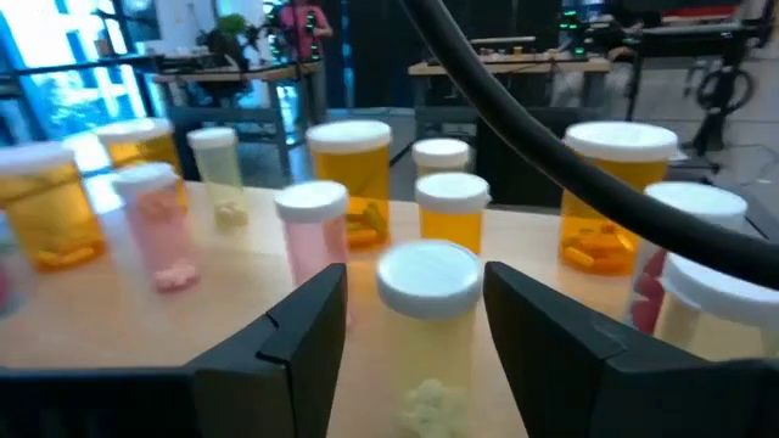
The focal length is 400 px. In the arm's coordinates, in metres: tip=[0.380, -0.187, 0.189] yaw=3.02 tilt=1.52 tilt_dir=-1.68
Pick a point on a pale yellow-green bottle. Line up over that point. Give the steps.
Pale yellow-green bottle: pixel (425, 292)
Where the gripper would land: (424, 285)
Offset right in the picture ≈ -0.001 m
Offset up in the picture ≈ -0.009 m
Picture right, in the arm's axes = (cos(yaw), sin(yaw)) = (cos(3.02), sin(3.02)) = (-0.993, 0.121)
Picture up, in the arm's axes = (-sin(yaw), cos(yaw)) = (-0.121, -0.993)
Move = offset right * picture right + offset up * picture up = -0.001 * (-0.993, 0.121) + (-0.009) * (-0.121, -0.993) = (0.002, 0.009) m
New position = tip + move = (0.380, -0.187) + (0.002, 0.009) = (0.382, -0.178) m
Distance to move = sqrt(0.002^2 + 0.009^2) = 0.009 m
Lined up before moving (within 0.02 m)? 0.009 < 0.02, so yes
